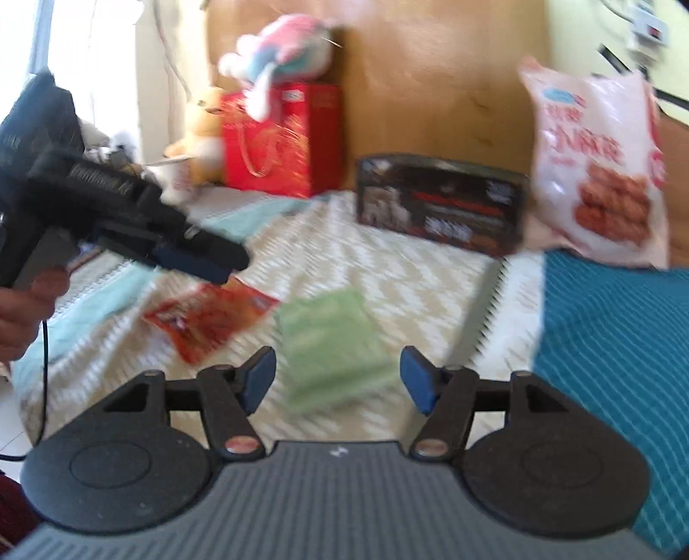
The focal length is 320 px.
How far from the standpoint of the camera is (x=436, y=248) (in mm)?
327

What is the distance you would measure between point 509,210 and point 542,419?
27.5 cm

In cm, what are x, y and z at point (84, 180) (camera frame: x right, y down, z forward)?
(-10.7, -4.0, 10.1)

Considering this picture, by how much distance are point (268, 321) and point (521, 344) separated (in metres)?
0.176

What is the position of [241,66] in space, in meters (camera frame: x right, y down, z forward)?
(-0.164, -0.359, 0.450)

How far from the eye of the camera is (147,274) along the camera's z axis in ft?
0.954

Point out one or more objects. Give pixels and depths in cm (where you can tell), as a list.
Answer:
- large pink snack bag [599,172]: 24.5 cm
- teal blanket [612,345]
- open-topped black printed cardboard box [439,206]: 32.7 cm
- flat pale green snack packet [332,345]: 20.1 cm
- wooden headboard [430,86]: 42.3 cm
- flat red-orange snack packet [211,319]: 21.9 cm

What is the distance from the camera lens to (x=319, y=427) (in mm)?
151

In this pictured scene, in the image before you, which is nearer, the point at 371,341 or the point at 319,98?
the point at 371,341

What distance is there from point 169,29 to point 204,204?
64.1cm

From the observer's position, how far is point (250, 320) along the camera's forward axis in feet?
0.742

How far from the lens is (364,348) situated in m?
0.197

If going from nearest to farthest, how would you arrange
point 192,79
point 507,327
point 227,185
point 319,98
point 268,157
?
point 507,327 → point 319,98 → point 268,157 → point 227,185 → point 192,79

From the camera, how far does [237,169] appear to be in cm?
56.9

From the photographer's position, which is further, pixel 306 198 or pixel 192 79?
pixel 192 79

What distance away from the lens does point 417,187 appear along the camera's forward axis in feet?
1.095

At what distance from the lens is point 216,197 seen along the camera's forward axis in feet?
1.726

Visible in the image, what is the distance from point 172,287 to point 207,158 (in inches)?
16.37
